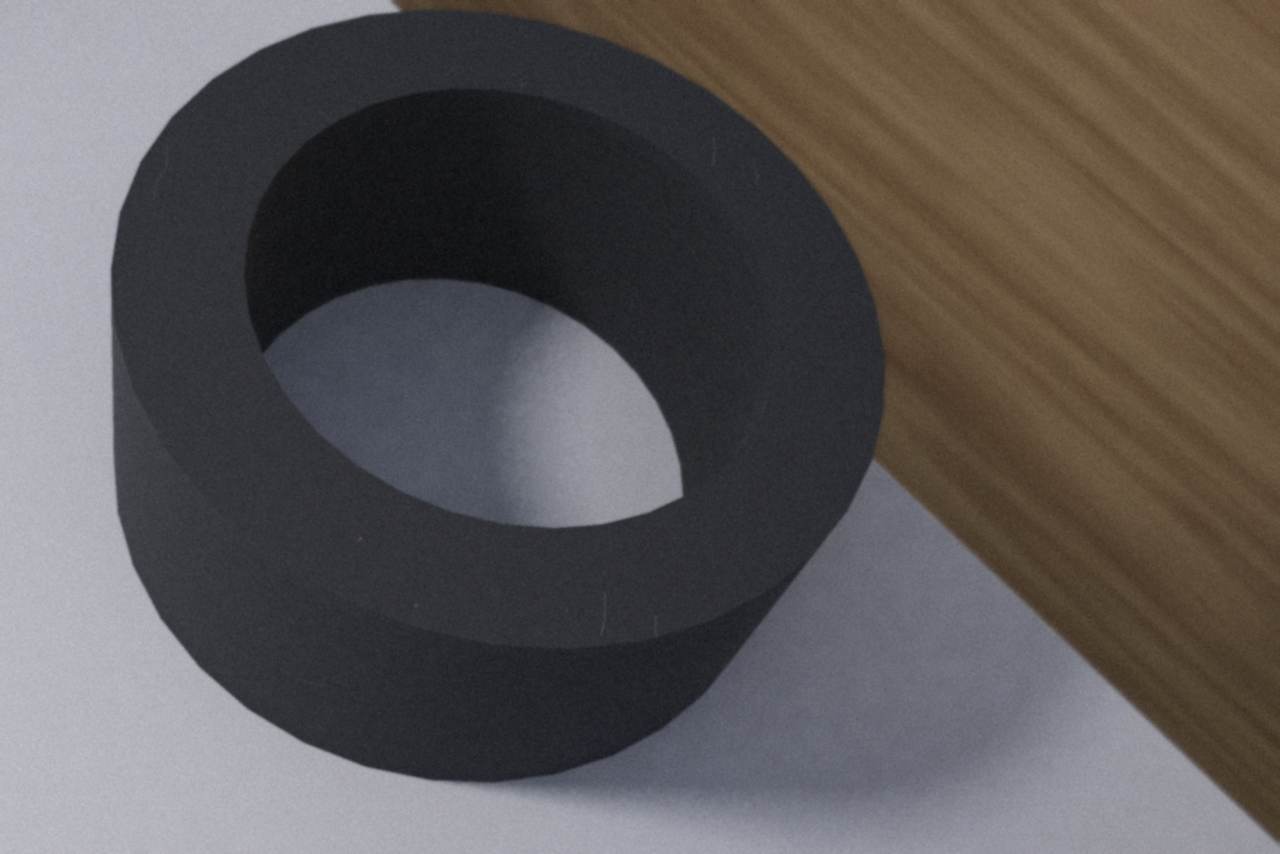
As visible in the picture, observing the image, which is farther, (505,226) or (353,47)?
(505,226)

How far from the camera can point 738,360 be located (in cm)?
24.1

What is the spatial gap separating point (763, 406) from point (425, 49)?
0.077 meters

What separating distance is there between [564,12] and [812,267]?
1.879ft

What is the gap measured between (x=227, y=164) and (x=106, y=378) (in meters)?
0.051

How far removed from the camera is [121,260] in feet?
0.661

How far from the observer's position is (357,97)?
228 millimetres

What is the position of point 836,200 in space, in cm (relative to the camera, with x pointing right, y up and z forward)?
(9.1, 10.4, 71.1)

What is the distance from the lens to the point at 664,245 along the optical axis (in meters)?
0.252

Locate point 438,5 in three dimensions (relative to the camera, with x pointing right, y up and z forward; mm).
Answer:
(-110, 229, 840)

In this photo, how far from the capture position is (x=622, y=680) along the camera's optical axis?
8.01 inches

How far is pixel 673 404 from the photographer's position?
26.7 cm

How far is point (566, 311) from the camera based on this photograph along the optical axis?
10.91 inches

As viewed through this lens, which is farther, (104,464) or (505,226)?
(505,226)

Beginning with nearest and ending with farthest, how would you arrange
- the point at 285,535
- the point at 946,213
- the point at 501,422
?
the point at 285,535
the point at 501,422
the point at 946,213

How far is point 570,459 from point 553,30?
2.78 inches

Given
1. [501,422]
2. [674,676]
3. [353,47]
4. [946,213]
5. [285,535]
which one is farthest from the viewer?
[946,213]

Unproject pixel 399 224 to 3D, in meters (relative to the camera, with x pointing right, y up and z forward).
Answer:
(-0.040, 0.034, 0.258)

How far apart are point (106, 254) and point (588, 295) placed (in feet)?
0.267

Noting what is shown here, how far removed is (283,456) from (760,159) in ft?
0.307

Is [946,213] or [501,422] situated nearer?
[501,422]

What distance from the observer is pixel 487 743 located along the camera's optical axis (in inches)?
8.43

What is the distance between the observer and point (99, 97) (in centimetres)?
27.6
